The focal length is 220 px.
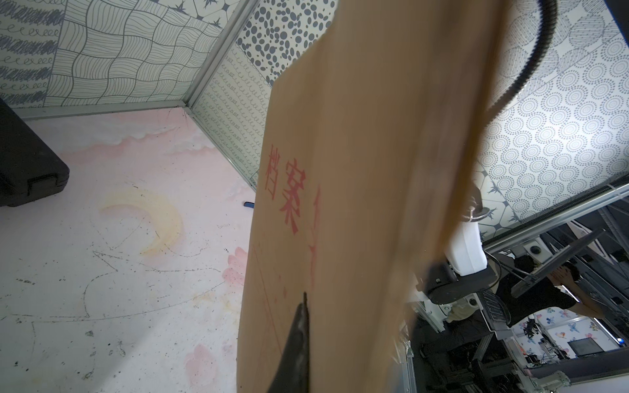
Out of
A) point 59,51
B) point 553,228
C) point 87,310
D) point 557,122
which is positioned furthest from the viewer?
point 553,228

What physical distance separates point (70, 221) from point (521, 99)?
3.310 ft

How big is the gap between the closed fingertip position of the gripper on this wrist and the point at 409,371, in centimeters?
104.9

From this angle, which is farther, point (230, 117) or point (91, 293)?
point (230, 117)

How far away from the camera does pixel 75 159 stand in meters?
0.438

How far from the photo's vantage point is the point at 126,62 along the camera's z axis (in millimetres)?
521

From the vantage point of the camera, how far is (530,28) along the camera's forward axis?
0.509m

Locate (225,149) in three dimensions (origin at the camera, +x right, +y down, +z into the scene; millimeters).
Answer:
(-331, -151, 863)

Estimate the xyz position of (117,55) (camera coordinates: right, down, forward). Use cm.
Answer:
(-43.0, -28.3, 49.1)

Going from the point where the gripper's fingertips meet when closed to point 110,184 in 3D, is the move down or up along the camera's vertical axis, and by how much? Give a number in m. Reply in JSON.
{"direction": "up", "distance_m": 0.064}

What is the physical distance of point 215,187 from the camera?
666mm

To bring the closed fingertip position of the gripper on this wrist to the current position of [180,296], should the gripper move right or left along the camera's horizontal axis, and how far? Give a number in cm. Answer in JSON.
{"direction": "left", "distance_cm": 26.1}

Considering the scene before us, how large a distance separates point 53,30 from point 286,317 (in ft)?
1.945

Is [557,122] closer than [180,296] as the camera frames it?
No

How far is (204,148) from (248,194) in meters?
0.198

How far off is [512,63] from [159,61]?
904 mm

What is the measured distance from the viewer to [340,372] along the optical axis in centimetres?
6.0

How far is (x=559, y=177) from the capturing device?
606 mm

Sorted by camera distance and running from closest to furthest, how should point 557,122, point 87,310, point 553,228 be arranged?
point 87,310, point 557,122, point 553,228

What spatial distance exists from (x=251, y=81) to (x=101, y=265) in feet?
2.013

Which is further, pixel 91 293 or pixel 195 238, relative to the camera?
pixel 195 238

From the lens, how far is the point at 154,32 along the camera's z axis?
517 millimetres

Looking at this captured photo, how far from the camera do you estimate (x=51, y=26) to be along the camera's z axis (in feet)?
1.210

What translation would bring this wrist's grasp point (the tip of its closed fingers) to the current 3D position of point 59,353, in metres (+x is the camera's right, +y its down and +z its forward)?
(-0.342, 0.158, 0.205)

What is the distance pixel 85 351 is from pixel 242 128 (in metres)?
0.662

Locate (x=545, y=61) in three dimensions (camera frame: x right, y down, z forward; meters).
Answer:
(0.561, -0.290, 0.524)

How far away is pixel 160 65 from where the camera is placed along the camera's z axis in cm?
60.4
